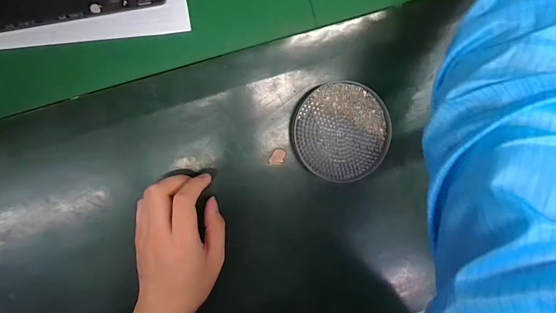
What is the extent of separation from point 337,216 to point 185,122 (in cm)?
26.0

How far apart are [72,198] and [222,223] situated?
17.8 centimetres

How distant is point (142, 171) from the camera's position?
14.60 inches

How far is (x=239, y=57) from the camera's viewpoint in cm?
36.2

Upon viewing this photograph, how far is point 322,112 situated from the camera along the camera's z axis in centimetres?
37.5

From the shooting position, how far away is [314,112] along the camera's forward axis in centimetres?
37.3

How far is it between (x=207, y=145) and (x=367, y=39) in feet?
0.751

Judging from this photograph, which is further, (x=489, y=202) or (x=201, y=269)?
(x=201, y=269)

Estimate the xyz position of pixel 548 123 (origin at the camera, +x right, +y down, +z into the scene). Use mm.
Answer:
(163, -20, 194)

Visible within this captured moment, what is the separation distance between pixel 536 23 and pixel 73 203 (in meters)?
0.462

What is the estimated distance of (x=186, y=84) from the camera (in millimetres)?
359

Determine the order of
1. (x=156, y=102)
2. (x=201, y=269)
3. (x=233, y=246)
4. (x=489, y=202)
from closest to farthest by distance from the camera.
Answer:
(x=489, y=202) → (x=201, y=269) → (x=156, y=102) → (x=233, y=246)

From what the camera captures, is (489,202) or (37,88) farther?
(37,88)

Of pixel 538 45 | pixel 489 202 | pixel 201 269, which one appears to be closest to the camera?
pixel 489 202

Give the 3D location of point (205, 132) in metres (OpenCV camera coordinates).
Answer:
(-0.083, -0.027, 0.369)

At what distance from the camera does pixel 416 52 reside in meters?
0.400

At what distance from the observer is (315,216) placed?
48.0cm

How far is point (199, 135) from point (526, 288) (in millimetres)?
312

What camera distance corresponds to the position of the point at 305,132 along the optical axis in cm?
37.5

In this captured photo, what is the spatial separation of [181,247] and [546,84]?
0.302 m

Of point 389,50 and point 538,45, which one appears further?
point 389,50

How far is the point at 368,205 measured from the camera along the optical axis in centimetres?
46.7

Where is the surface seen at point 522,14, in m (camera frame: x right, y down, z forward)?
(0.175, -0.102, 0.230)
